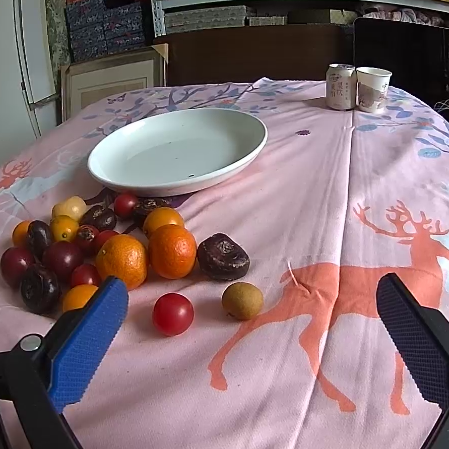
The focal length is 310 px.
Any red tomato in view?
Yep
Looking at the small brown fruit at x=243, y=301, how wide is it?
Roughly 1.2 in
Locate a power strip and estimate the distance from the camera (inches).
Not in the image
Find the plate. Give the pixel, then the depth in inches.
x=178, y=151, 17.9 in
